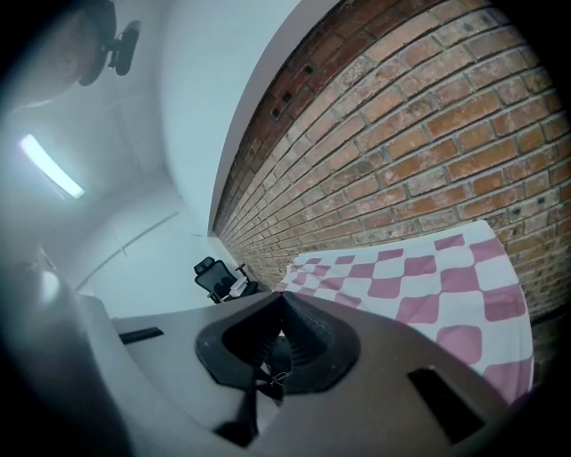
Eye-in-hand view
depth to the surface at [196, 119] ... 532mm.
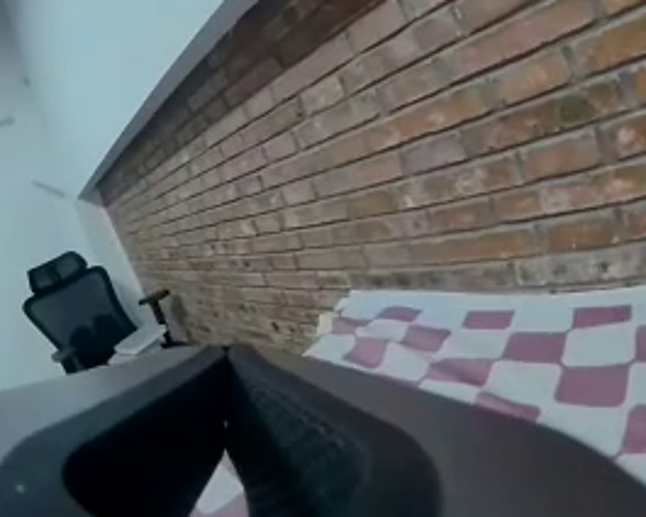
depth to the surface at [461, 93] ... 529mm.
